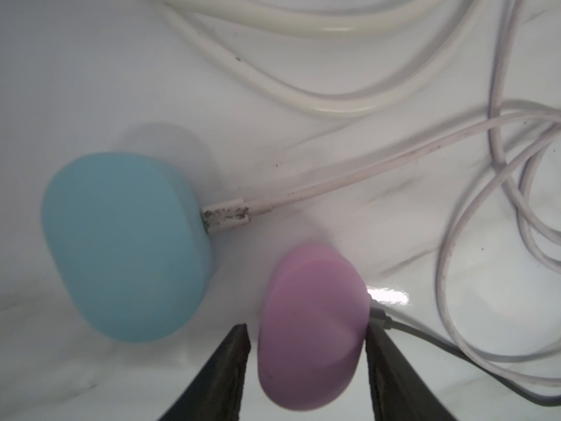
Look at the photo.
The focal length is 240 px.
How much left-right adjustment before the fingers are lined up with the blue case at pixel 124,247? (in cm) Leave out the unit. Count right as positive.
-5.6

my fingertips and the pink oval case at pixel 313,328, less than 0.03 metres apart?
Yes

